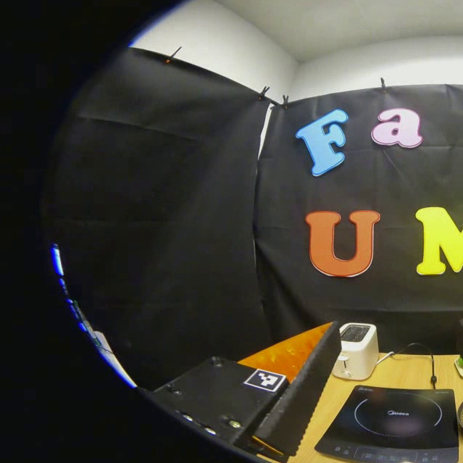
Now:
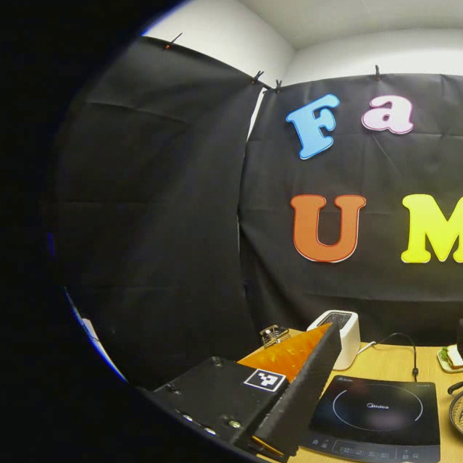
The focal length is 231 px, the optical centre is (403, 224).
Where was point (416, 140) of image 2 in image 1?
[426, 153]
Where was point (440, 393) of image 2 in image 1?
[458, 399]
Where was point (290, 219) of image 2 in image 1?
[306, 235]
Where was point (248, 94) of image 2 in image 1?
[256, 111]
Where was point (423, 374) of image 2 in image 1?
[441, 381]
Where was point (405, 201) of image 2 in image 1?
[418, 214]
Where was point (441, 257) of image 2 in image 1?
[456, 268]
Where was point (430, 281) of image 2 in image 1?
[445, 291]
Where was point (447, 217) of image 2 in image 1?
[460, 228]
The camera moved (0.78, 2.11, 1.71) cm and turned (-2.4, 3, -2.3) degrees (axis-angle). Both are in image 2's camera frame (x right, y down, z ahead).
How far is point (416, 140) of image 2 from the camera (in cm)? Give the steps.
In image 1: (426, 153)
Lens distortion: too large to triangulate
Depth by eye ≈ 93.4 cm
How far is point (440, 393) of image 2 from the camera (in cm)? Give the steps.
In image 1: (458, 399)
Lens distortion: too large to triangulate
Depth by eye ≈ 49.2 cm
